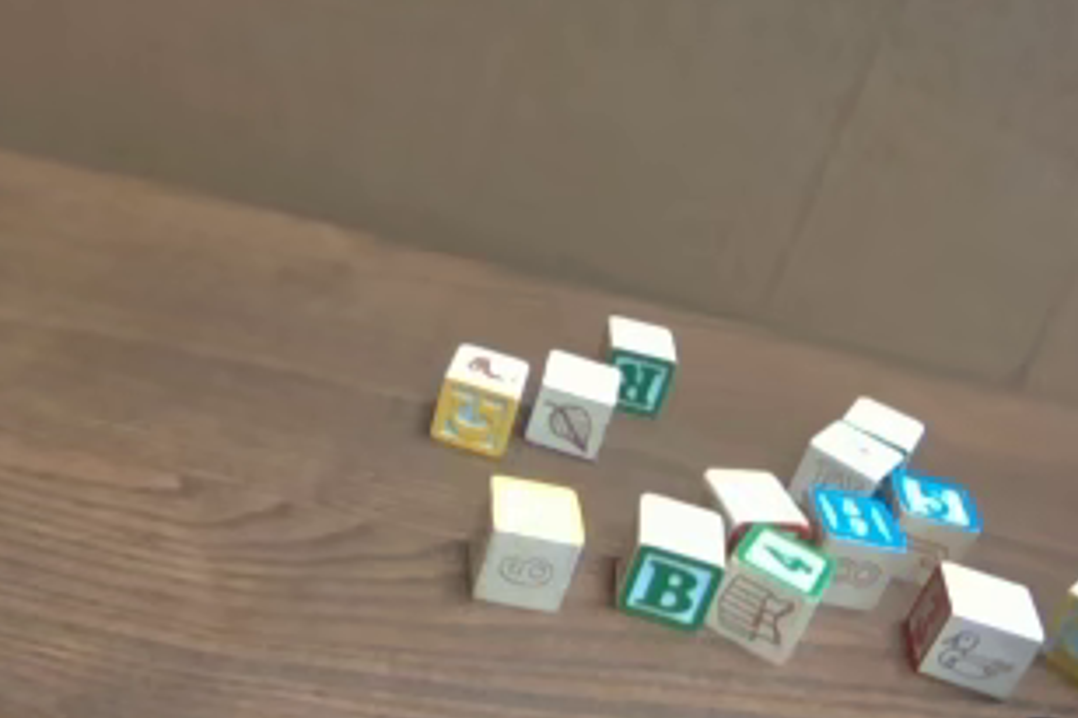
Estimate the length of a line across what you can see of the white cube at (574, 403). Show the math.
True span ≈ 3.9 cm
Opposite edges: (560, 451), (588, 361)
Apparent span = √((588 − 560)² + (451 − 361)²) = 94 px
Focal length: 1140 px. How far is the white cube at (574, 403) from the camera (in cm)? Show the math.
Depth = focal length × true span ÷ apparent span = 1140 × 3.9 ÷ 94 = 47.3 cm
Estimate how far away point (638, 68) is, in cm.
58.1
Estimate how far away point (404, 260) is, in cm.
60.4
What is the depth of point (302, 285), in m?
0.55
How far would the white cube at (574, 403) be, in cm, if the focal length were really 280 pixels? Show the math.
Depth = focal length × true span ÷ apparent span = 280 × 3.9 ÷ 94 = 11.6 cm
